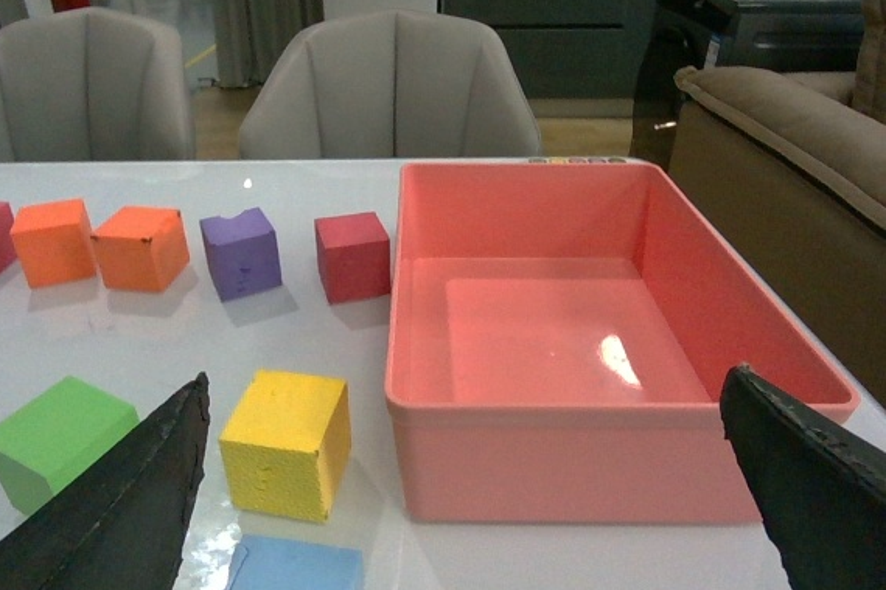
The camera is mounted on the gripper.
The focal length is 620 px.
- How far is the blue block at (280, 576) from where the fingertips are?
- 23.6 centimeters
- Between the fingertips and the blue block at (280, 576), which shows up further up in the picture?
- the fingertips
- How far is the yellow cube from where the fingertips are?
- 27.4 centimeters
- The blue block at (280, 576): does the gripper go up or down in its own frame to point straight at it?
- down
